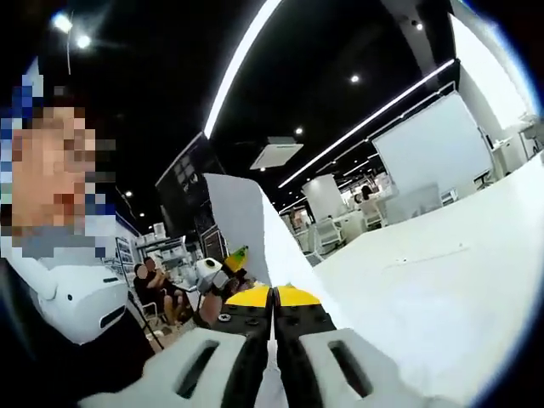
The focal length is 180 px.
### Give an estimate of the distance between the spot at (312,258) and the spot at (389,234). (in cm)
164

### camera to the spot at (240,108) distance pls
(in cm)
254

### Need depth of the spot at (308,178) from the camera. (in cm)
559

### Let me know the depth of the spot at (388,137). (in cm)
105

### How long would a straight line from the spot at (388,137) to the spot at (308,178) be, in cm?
457

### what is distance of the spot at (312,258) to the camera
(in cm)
233

